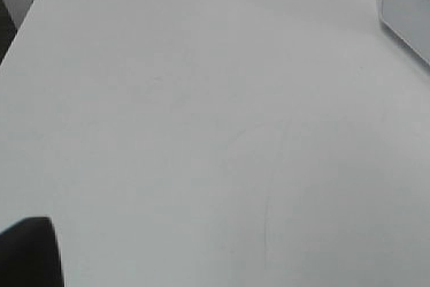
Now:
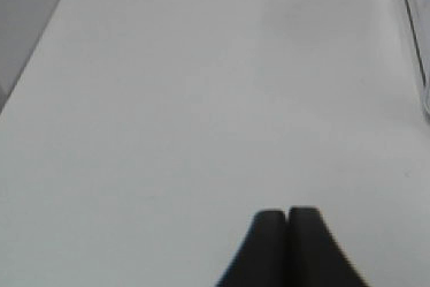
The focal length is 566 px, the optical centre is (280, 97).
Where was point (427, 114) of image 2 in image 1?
[382, 24]
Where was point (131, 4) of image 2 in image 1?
out of view
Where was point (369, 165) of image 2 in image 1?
[333, 62]
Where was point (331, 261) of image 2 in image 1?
on the gripper
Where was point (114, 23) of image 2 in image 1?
out of view
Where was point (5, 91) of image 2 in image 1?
out of view
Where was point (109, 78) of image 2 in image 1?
out of view
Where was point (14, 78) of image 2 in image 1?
out of view
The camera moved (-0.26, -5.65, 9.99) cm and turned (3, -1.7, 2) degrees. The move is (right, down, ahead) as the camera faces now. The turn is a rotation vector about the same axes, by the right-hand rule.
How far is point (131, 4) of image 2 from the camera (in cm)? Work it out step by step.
Same point in image 1: out of view, so can't triangulate
Estimated depth ~ 58.5 cm
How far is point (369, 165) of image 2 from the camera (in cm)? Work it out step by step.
Same point in image 1: (333, 62)
Lens distortion: small
With the camera's turn undone = (333, 62) rotated by (-3, 1.7, -2) degrees = (349, 89)
Parallax in y = 89 - 165 = -76 px
Pixels from centre = 89 - 97 = -8 px
Depth = (focal length * move down - pixels from centre * move ahead) / parallax = (566 * (-5.65) - (-8) * 9.99) / (-76) = (-3197.9 - (-79.92)) / (-76) = -3117.98 / (-76) = 41.0 cm
